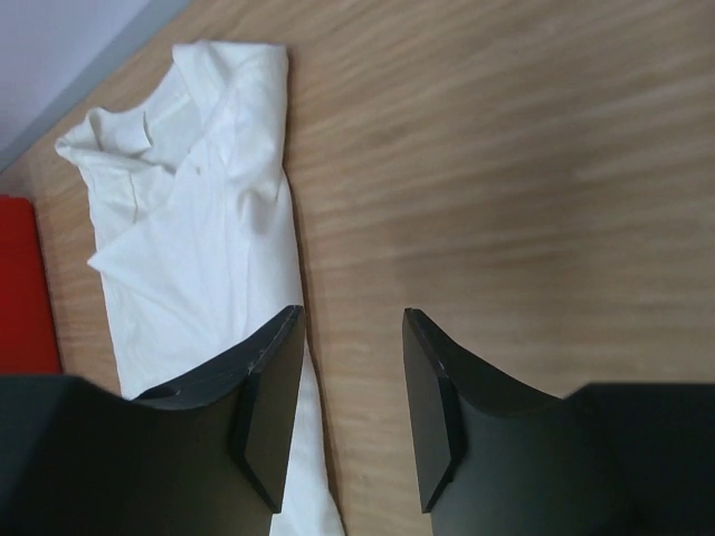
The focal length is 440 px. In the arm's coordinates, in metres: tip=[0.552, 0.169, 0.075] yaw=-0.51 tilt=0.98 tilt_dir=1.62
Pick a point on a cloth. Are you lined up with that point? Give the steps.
Cloth: at (194, 259)
Spot straight below the gripper: (426, 300)
Error right in the image ≈ -0.160 m
Error up in the image ≈ 0.010 m
Image right, in the arm's axes = (cos(yaw), sin(yaw)) = (cos(-0.51), sin(-0.51)) = (0.873, -0.488)
Image up, in the arm's axes = (-sin(yaw), cos(yaw)) = (0.488, 0.873)
Move = error right × image right + error up × image up = -0.160 × (0.873, -0.488) + 0.010 × (0.488, 0.873) = (-0.135, 0.087) m
New position = tip + move = (0.552, 0.169) + (-0.135, 0.087) = (0.417, 0.256) m
Length of the move = √((-0.135)² + 0.087²) = 0.161 m
Lined up (within 0.02 m)? 0.161 ≥ 0.02, so no
